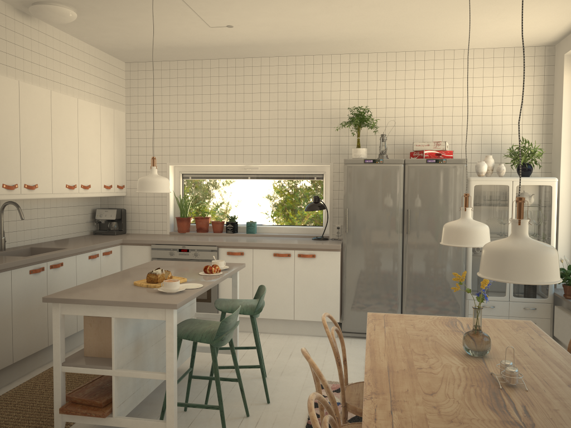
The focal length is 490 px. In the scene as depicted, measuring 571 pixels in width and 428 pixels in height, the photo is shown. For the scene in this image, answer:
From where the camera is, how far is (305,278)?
4856 millimetres

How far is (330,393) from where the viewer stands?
184 cm

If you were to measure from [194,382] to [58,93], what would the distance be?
283 centimetres

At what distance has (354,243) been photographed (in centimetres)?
479

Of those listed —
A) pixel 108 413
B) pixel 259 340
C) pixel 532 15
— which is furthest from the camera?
pixel 532 15

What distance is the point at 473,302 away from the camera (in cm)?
468

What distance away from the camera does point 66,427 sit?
3026 mm

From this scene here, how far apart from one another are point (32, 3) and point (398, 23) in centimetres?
297

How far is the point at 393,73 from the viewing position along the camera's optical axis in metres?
5.16

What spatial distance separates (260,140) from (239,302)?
236 centimetres

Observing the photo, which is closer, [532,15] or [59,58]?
[532,15]

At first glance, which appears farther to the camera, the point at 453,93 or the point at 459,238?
the point at 453,93

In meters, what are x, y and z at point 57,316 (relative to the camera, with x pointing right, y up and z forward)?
(-1.28, -0.60, 2.78)

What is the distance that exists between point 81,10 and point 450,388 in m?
3.87

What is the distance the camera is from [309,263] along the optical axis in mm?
4841

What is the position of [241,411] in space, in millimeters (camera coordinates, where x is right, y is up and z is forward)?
(-294, -1330, 3277)

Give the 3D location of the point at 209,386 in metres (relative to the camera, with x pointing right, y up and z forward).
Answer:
(-0.51, -1.20, 3.35)

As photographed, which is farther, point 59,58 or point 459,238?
point 59,58

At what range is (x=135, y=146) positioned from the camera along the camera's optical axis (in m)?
5.70

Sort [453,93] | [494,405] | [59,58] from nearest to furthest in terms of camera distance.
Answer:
[494,405]
[59,58]
[453,93]

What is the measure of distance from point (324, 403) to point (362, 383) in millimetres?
1112

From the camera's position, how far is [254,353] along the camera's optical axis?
440 centimetres

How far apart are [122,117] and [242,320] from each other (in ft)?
8.74
